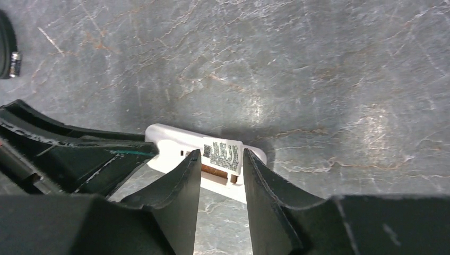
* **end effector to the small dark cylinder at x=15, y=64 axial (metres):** 0.233
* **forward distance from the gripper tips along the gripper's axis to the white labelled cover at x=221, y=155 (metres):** 0.017
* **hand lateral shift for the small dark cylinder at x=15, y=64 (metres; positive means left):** 0.336
